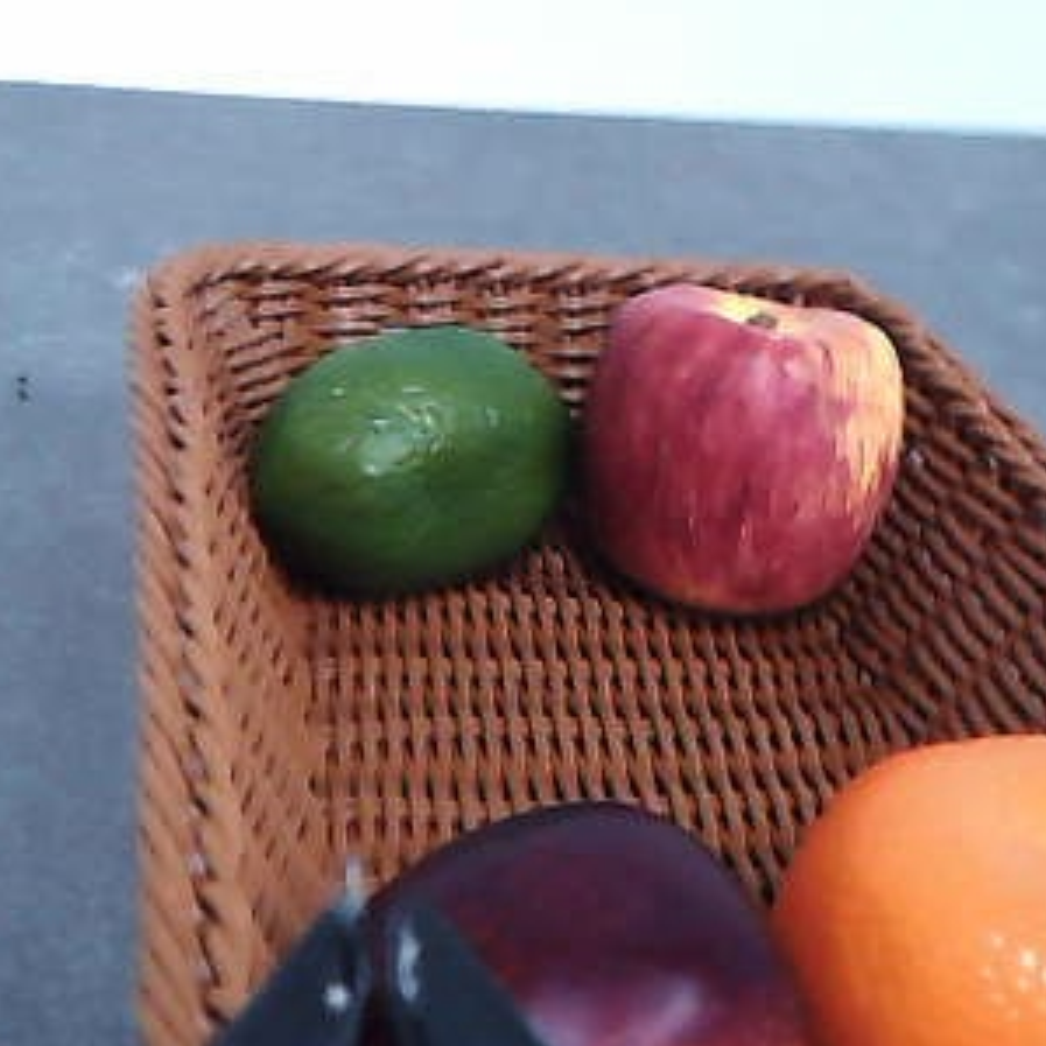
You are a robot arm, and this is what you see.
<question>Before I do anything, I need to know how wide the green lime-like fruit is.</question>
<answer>2.9 inches</answer>
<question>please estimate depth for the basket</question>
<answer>12.8 inches</answer>
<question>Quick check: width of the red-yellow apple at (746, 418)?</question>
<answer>2.6 inches</answer>
